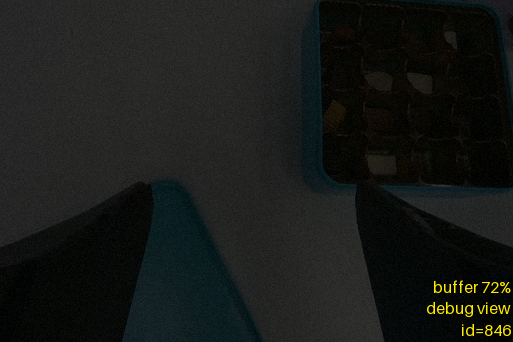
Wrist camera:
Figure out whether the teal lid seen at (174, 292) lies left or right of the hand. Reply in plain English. Relative to the end effector, the teal lid seen at (174, 292) falls on the left.
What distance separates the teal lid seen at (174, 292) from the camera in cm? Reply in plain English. The range from the camera to the teal lid seen at (174, 292) is 31.2 cm.
